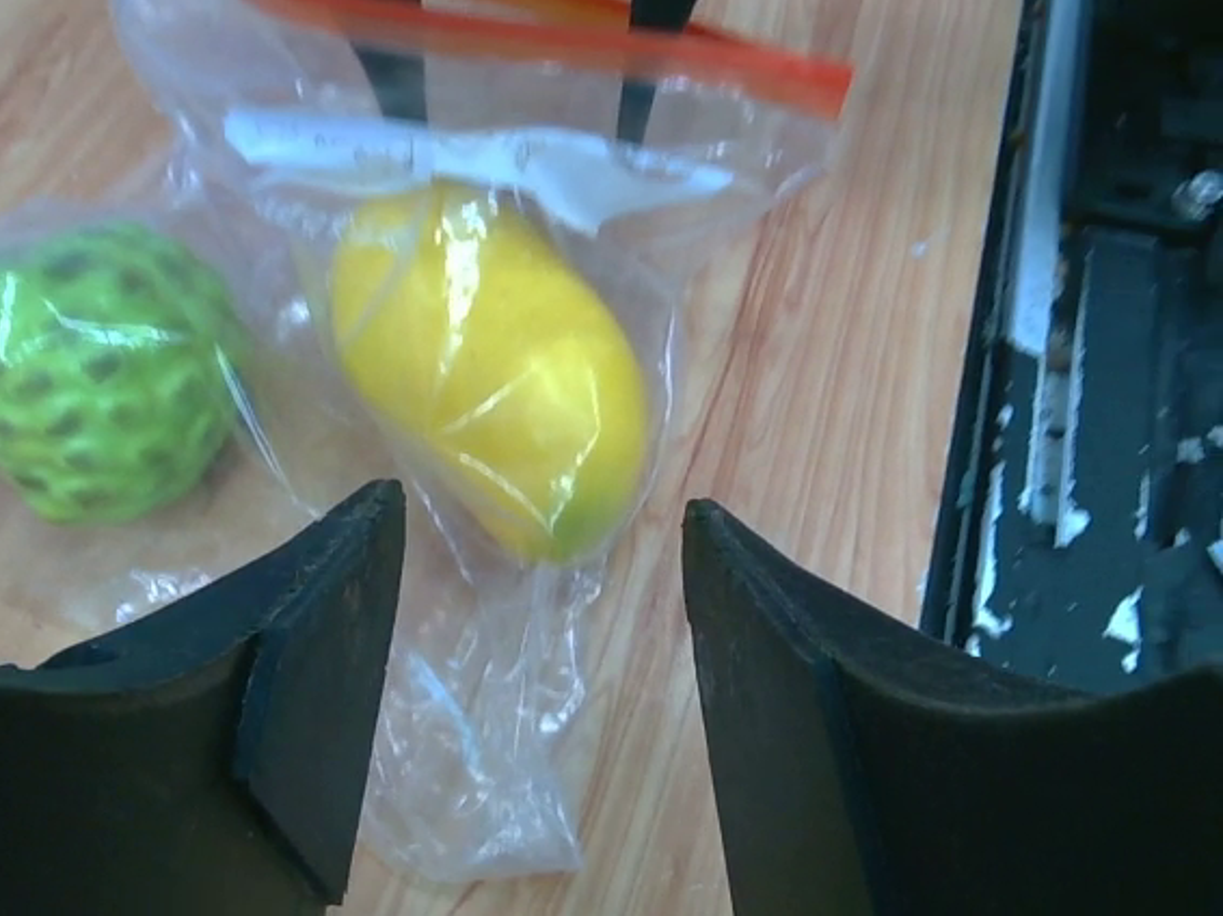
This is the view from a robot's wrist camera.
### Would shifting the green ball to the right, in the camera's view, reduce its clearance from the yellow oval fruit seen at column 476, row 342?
yes

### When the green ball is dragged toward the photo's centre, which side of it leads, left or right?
right

